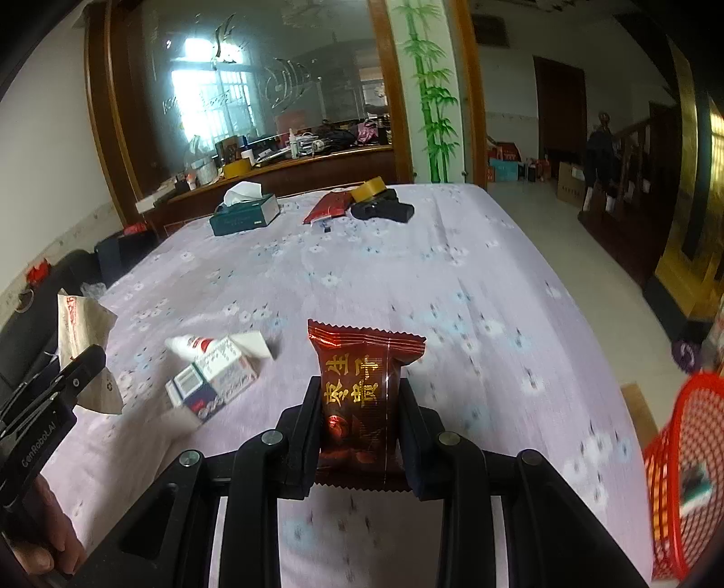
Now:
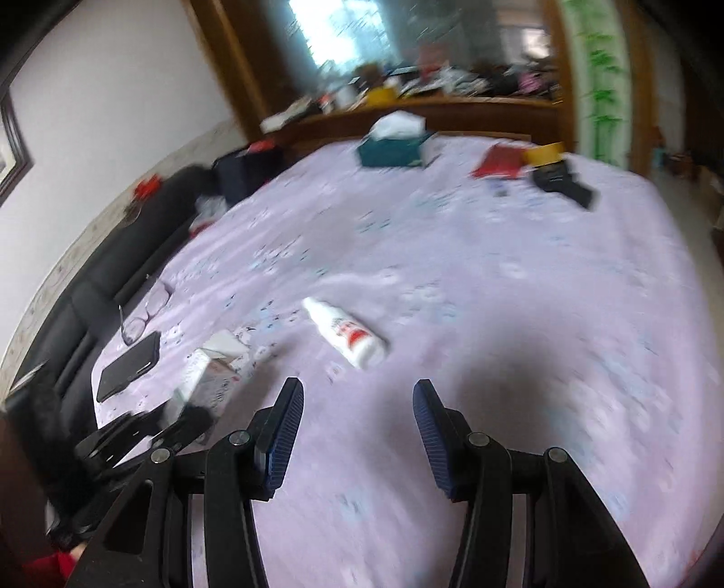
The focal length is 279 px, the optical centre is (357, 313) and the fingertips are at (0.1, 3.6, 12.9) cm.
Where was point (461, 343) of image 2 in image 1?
[290, 339]
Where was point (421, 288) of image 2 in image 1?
[256, 311]
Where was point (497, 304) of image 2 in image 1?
[314, 306]
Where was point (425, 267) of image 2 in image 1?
[259, 296]
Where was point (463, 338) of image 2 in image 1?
[289, 335]
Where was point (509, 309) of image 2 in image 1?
[324, 306]
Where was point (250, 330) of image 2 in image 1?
[130, 373]
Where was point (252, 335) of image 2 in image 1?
[132, 376]
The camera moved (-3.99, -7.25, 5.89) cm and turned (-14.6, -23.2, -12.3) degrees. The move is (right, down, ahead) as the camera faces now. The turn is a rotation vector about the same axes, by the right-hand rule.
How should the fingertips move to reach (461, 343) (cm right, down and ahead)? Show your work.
Same point in image 1: (290, 339)
Lens distortion: small
Corrected for the turn = (290, 339) rotated by (14.6, 23.2, 12.3) degrees = (408, 265)
Disparity in y = 265 - 343 = -78 px
Pixels from centre = 265 - 313 = -48 px
Depth = (focal length · move down - pixels from centre · move ahead) / disparity = (279 · (-7.25) - (-48) · 5.89) / (-78) = (-2022.75 - (-282.72)) / (-78) = -1740.03 / (-78) = 22.3 cm
Right of the camera ≈ 8.9 cm
Down from the camera ≈ 2.6 cm
Offset = (right, down, depth) - fingertips = (8.9, 2.6, 22.3) - (0.1, 3.6, 12.9) = (8.8, -1.0, 9.4) cm
If I closed now, would that point be between the fingertips? no
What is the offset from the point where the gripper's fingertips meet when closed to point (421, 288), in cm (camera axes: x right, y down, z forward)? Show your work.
Same point in image 1: (256, 311)
Lens distortion: small
Corrected for the turn = (256, 311) rotated by (14.6, 23.2, 12.3) degrees = (382, 231)
Disparity in y = 231 - 288 = -57 px
Pixels from centre = 231 - 313 = -82 px
Depth = (focal length · move down - pixels from centre · move ahead) / disparity = (279 · (-7.25) - (-82) · 5.89) / (-57) = (-2022.75 - (-482.98)) / (-57) = -1539.77 / (-57) = 27.0 cm
Right of the camera ≈ 6.4 cm
Down from the camera ≈ -2.4 cm
Offset = (right, down, depth) - fingertips = (6.4, -2.4, 27.0) - (0.1, 3.6, 12.9) = (6.3, -6.0, 14.1) cm
If I closed now, would that point be between the fingertips? no
